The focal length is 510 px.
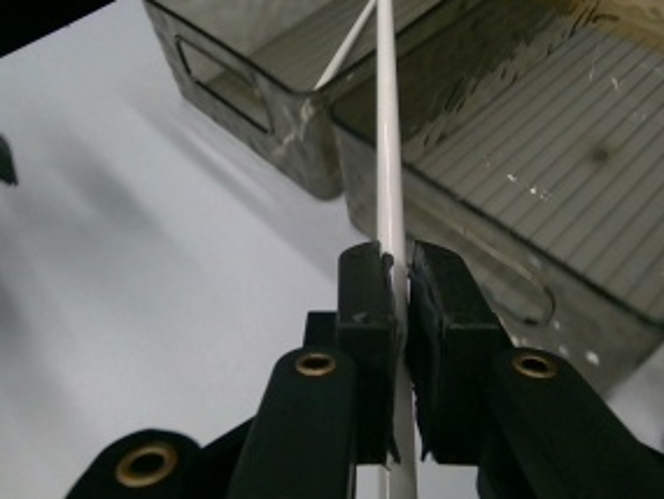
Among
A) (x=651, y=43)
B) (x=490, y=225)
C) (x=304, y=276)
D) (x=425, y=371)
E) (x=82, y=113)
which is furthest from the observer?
(x=82, y=113)

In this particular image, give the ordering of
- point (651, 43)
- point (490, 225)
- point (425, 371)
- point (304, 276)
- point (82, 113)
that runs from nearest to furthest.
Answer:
1. point (425, 371)
2. point (490, 225)
3. point (304, 276)
4. point (651, 43)
5. point (82, 113)

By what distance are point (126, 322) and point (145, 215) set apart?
0.07 metres

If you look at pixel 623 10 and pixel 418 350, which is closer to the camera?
pixel 418 350

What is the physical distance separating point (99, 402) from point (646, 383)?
24.2 cm

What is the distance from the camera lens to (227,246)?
0.916 feet

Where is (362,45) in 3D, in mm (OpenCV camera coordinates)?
(22, -146, 360)

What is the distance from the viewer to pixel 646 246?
24.3 cm

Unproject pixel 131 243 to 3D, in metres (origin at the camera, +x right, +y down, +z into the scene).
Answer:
(-0.113, -0.003, 0.289)

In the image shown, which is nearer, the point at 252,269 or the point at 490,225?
the point at 490,225

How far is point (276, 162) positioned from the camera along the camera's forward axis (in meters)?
0.30

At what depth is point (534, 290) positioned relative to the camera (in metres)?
0.18

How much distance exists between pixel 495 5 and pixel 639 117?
0.11m

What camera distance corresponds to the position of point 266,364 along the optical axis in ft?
0.78

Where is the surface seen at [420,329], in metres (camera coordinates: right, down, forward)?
(0.015, 0.013, 0.084)

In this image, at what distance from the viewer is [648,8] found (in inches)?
12.72

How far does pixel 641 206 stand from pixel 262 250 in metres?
0.20

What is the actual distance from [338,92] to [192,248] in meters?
0.12

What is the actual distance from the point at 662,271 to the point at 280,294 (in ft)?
0.60

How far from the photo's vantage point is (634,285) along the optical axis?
23.1cm

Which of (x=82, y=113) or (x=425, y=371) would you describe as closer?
(x=425, y=371)

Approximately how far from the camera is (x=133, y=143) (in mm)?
337

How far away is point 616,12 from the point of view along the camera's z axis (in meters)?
0.34
